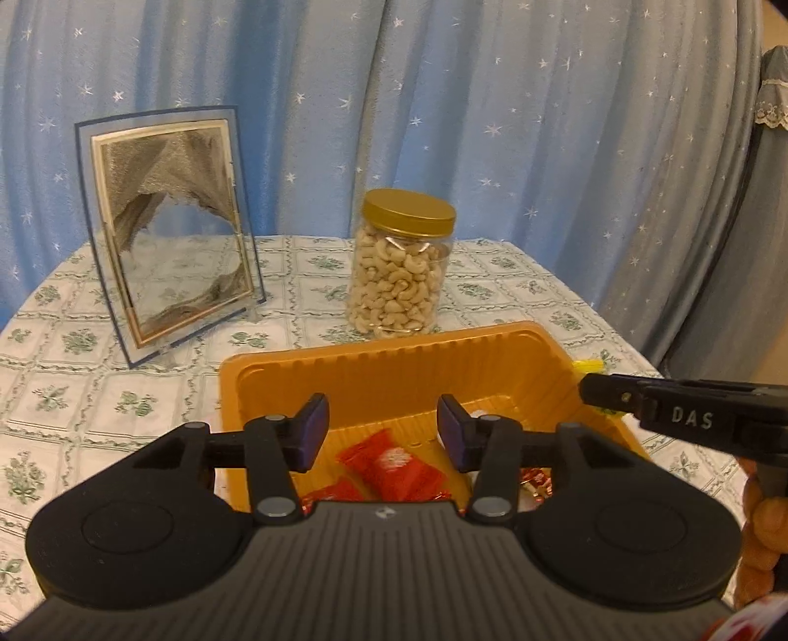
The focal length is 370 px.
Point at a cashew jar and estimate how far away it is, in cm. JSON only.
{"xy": [396, 267], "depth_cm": 34.1}
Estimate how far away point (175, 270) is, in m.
0.298
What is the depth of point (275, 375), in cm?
24.0
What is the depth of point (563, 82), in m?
0.612
